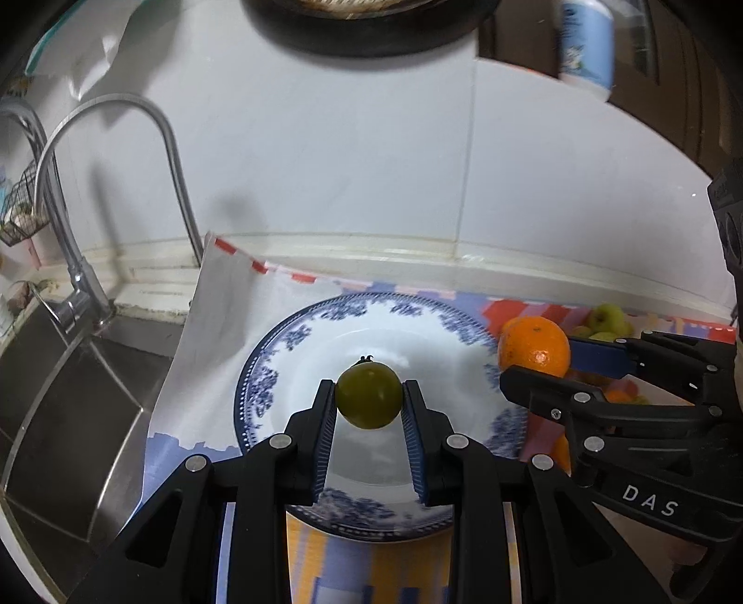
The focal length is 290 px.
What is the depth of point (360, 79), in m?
0.179
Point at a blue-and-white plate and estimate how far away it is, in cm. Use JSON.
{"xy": [434, 344], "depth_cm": 24.4}
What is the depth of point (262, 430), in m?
0.174
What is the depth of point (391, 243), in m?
0.283
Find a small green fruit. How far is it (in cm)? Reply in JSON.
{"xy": [367, 390], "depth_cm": 10.5}
